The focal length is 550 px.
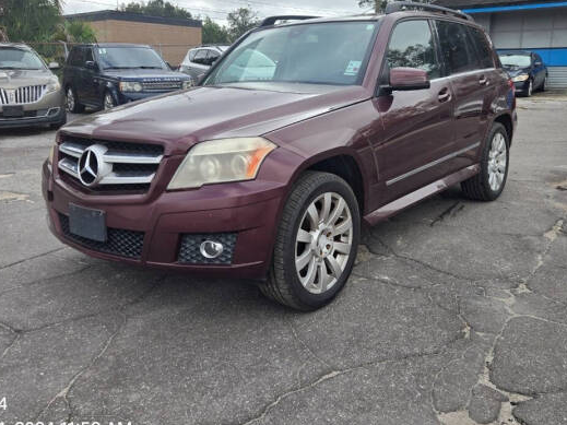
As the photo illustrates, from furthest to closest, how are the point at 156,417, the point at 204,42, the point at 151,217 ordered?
the point at 204,42
the point at 151,217
the point at 156,417

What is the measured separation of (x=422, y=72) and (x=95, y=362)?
245 cm

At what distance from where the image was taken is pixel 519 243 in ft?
13.7

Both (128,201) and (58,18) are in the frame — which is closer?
(128,201)

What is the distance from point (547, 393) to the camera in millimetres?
2376

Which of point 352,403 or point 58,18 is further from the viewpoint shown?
point 58,18

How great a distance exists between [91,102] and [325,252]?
10513mm

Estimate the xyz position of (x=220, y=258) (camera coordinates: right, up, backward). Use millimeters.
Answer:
(-304, -218, -2661)

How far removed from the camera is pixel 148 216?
2651 millimetres

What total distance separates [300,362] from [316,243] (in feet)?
2.13

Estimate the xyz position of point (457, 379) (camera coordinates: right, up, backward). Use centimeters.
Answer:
(76, -73, -248)

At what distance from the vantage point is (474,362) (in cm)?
261

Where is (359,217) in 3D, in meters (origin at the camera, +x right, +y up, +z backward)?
(0.46, -0.03, -3.32)

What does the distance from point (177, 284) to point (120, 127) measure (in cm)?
105

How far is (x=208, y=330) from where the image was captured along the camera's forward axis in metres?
2.89

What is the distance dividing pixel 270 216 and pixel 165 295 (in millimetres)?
996

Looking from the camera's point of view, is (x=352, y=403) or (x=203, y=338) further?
(x=203, y=338)

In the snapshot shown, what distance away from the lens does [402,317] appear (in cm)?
302

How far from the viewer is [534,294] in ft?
10.8

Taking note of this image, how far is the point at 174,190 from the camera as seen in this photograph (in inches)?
104

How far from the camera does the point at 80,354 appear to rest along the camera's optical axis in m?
2.67

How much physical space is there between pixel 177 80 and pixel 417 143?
8435 millimetres

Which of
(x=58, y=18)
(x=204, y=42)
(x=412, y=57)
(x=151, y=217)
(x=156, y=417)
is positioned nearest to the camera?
(x=156, y=417)
